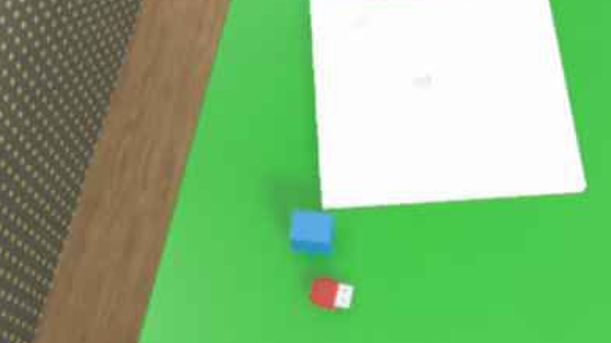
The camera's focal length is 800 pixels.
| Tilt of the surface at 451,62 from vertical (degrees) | 90 |
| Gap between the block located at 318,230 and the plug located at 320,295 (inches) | 0.7 |
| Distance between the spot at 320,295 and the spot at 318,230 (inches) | 1.6 |
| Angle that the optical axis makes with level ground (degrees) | 67 |
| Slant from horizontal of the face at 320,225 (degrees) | 0 |
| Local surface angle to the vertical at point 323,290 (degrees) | 87 |
